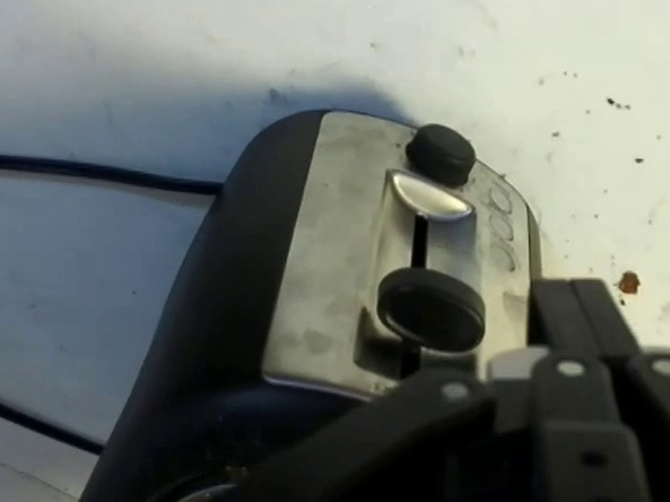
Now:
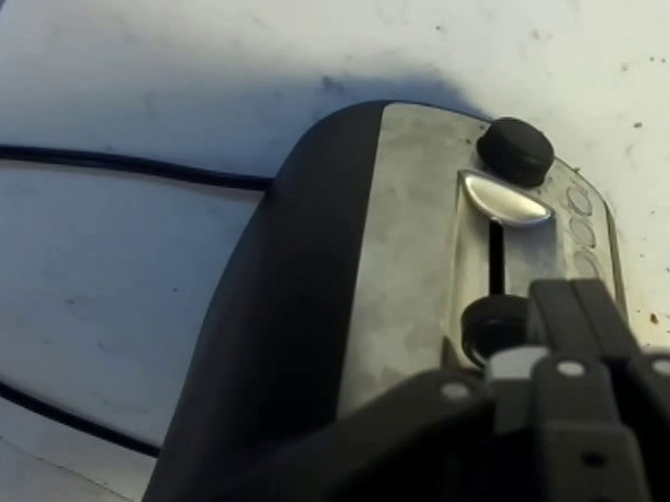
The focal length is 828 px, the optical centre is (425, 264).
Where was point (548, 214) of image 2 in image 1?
[469, 210]
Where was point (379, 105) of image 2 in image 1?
[319, 113]
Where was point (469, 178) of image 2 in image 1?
[397, 176]
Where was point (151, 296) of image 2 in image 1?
[111, 299]
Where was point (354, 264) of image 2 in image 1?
[286, 245]
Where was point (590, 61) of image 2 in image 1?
[510, 75]
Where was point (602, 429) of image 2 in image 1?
on the gripper
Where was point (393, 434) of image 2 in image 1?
on the gripper
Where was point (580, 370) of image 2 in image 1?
on the gripper
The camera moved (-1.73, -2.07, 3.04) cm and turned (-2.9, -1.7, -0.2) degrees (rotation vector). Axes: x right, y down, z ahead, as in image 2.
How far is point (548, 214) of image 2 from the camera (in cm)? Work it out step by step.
Same point in image 1: (469, 210)
Lens distortion: small
Without the rotation = (469, 210) rotated by (2.9, 1.7, 0.2) degrees = (494, 168)
Parallax in x = 494 - 548 = -54 px
Pixels from centre = 494 - 425 = 69 px
Depth = (focal length × move right - pixels from centre × move ahead) / parallax = (828 × (-1.73) - 69 × 3.04) / (-54) = (-1432.44 - 209.76) / (-54) = -1642.2 / (-54) = 30.4 cm
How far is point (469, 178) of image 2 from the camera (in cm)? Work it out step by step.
Same point in image 1: (397, 176)
Lens distortion: small
Without the rotation = (397, 176) rotated by (2.9, 1.7, 0.2) degrees = (422, 133)
Parallax in x = 422 - 469 = -47 px
Pixels from centre = 422 - 425 = -3 px
Depth = (focal length × move right - pixels from centre × move ahead) / parallax = (828 × (-1.73) - (-3) × 3.04) / (-47) = (-1432.44 - (-9.12)) / (-47) = -1423.32 / (-47) = 30.3 cm
